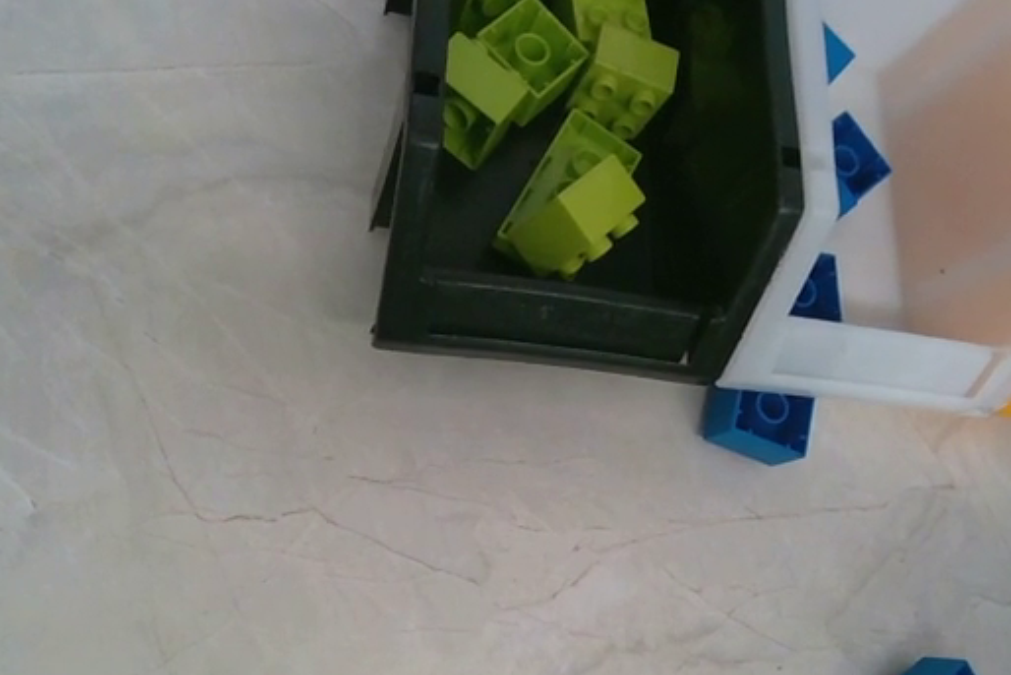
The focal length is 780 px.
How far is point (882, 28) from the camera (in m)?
0.328
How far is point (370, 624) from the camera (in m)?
0.248
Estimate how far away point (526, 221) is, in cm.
25.8
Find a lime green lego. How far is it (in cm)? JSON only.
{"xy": [526, 38], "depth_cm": 28.1}
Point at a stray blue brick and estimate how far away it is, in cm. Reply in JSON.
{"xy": [862, 166], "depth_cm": 31.2}
